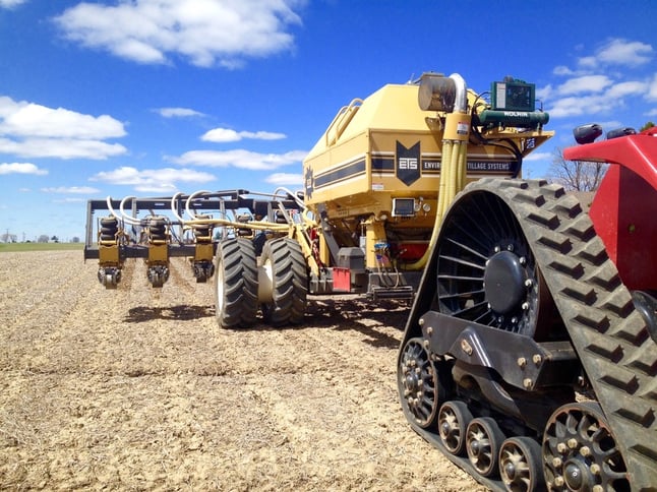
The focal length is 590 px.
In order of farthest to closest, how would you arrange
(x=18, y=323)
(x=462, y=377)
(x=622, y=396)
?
(x=18, y=323), (x=462, y=377), (x=622, y=396)

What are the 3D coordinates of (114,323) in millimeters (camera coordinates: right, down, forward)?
(-3228, 1173, 8828)

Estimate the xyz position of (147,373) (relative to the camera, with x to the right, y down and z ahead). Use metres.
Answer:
(-1.74, 1.23, 5.65)

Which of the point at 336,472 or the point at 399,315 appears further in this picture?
the point at 399,315

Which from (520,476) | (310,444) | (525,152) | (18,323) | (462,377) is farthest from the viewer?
(18,323)

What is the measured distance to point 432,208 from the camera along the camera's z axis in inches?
254

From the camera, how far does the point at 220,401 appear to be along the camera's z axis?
4758 millimetres

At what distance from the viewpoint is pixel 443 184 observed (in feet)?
18.7

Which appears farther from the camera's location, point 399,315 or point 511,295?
point 399,315

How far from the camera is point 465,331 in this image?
3.06 m

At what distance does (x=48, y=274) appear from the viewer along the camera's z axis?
2083 cm

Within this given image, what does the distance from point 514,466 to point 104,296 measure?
1185 centimetres

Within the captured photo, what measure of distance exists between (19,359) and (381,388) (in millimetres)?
4010

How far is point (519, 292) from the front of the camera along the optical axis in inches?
110

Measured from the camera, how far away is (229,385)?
5.21 meters

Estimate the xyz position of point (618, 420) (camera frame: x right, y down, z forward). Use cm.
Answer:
(102, 61, 205)

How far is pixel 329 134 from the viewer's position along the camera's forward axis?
305 inches

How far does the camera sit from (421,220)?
6699 millimetres

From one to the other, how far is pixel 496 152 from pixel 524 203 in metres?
4.00

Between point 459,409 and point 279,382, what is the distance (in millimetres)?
2391

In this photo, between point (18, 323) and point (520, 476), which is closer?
point (520, 476)

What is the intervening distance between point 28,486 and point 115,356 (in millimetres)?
3251

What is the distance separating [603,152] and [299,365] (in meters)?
4.01
